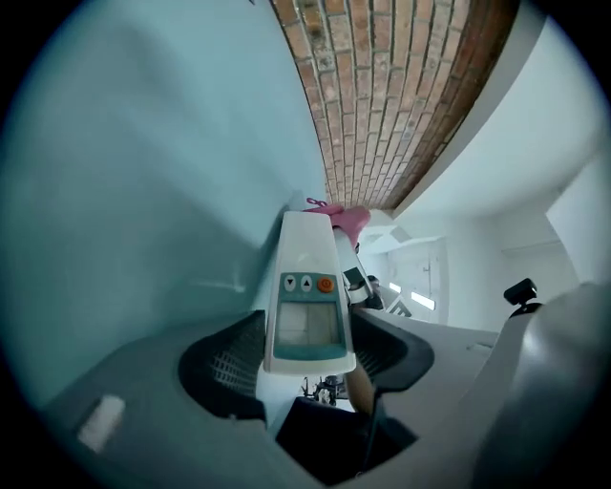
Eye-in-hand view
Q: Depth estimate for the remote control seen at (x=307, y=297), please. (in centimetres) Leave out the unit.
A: 9.2
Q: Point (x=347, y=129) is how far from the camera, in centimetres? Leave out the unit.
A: 53.3
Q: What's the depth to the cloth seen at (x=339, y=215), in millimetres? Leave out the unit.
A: 195
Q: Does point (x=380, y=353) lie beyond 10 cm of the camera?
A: No.
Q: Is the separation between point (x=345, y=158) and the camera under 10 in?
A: No.
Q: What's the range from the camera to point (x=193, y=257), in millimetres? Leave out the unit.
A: 62
